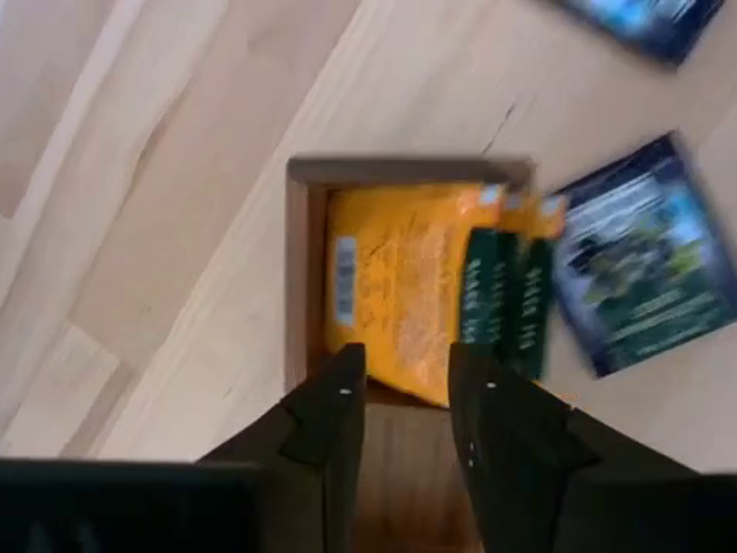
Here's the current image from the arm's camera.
the camera and the orange sachet seen at (395, 300) less than 9.8 cm apart?
Answer:
No.
what depth is pixel (261, 211) at
In cm, please. Leave out the unit.
Answer:
21.3
Depth estimate for pixel (306, 441), please. In cm, please. Leave out the unit.
Answer:
6.3
For this image, determine the depth of pixel (25, 151). In cm, please. Leave out the unit.
Answer:
22.2
Checking: how far is pixel (26, 380) from my camera right now, in cm? Leave out the unit.
Answer:
23.7
How far is pixel (0, 346) from where the picture was taken, in cm? Leave out the unit.
Answer:
23.7
distance camera pixel (295, 100)
In cm, please. Leave out the unit.
Answer:
20.6
What depth does the camera see pixel (229, 255) at, in cm? Leave out the unit.
Answer:
21.7
